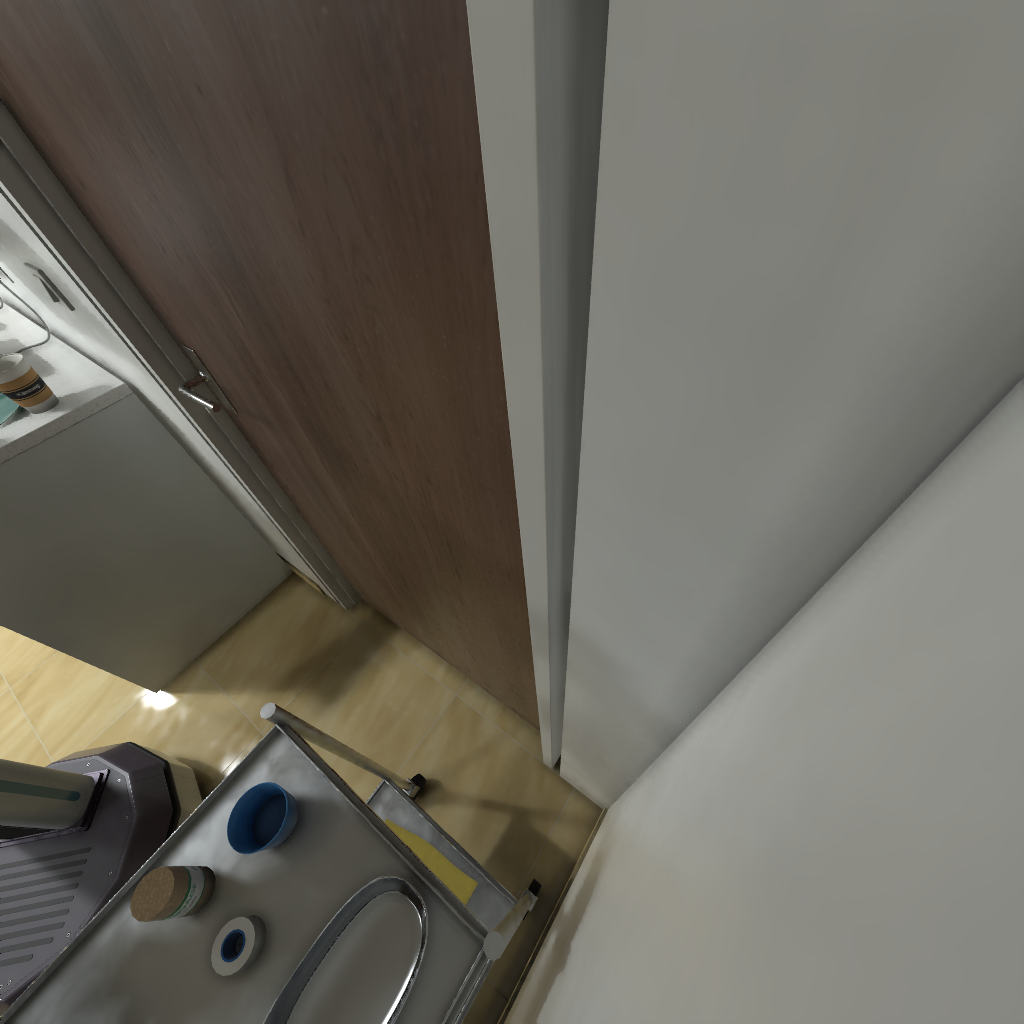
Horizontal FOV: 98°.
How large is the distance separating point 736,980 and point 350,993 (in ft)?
1.844

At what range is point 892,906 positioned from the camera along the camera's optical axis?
82 mm

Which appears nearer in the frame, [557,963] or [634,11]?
[634,11]

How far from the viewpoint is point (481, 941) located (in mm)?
475

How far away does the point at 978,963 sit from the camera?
6.2cm

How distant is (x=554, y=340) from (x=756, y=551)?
6.46 inches

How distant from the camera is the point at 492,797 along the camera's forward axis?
4.140ft

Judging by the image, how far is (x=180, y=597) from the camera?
1.450 m

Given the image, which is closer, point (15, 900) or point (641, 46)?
point (641, 46)

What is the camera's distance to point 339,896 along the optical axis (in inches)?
20.33

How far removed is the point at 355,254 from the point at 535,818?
1.381 metres

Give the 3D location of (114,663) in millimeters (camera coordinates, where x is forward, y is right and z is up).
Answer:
(1365, -1233, -470)

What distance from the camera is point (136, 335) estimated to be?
0.817m

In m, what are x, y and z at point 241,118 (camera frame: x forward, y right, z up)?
(0.349, -0.215, 0.312)

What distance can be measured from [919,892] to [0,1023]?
0.870 metres

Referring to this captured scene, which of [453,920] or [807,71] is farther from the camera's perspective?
[453,920]

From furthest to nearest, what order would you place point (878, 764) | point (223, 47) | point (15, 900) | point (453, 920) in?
point (15, 900) > point (453, 920) > point (223, 47) > point (878, 764)

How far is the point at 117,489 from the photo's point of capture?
117.7cm

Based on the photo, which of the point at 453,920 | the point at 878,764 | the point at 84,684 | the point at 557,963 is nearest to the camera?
the point at 878,764

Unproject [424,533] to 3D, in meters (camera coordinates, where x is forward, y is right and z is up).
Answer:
(0.756, -0.150, -0.037)

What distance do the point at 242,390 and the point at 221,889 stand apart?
757 mm

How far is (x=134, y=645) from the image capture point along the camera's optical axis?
1.392 m

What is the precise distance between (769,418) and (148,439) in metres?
1.487
